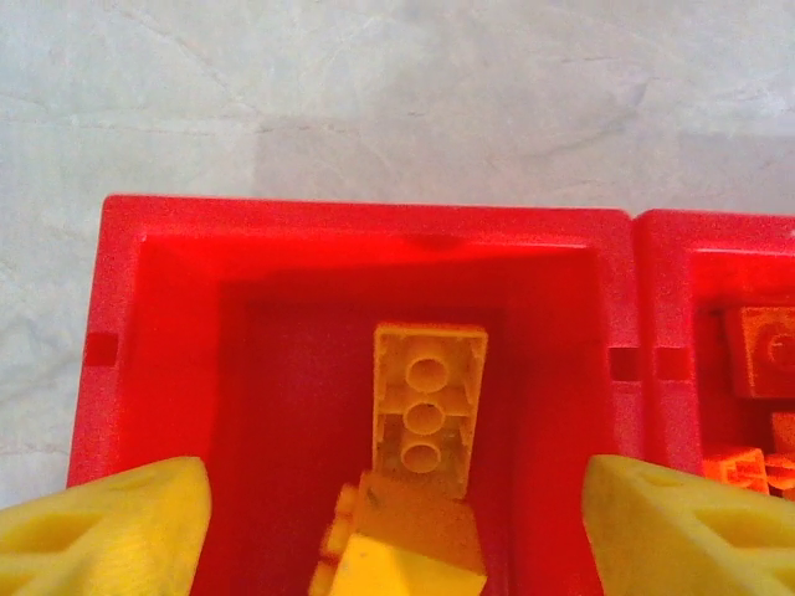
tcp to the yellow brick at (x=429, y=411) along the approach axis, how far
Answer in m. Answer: 0.050 metres
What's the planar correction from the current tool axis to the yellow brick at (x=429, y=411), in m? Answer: Right 0.011 metres, down 0.023 metres
